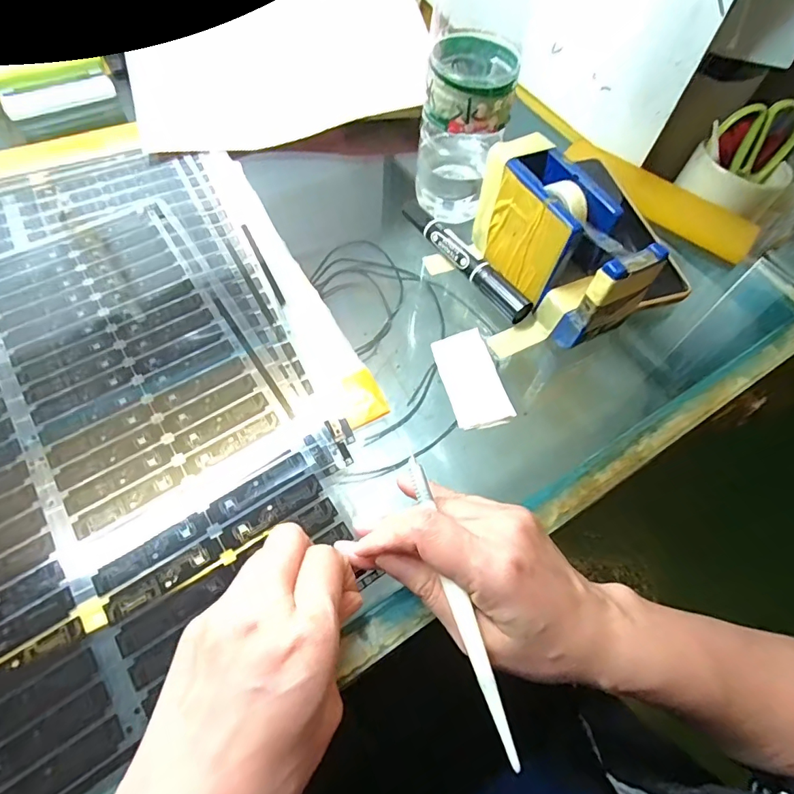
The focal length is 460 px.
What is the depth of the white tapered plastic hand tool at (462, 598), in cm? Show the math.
Edges: (408, 459), (519, 771)
Physical size across the view ≈ 15.5 cm
Size in pixels = sqrt((519 - 408)^2 + (771 - 459)^2) = 331 px
Distance from the camera = focal length * physical size / size in pixels = 460 * 15.5 / 331 = 21.5 cm
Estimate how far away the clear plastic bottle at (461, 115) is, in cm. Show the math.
Edges: (478, 30), (443, 222)
Physical size across the view ≈ 15.3 cm
Size in pixels = sqrt((478 - 443)^2 + (222 - 30)^2) = 195 px
Distance from the camera = focal length * physical size / size in pixels = 460 * 15.3 / 195 = 36.1 cm
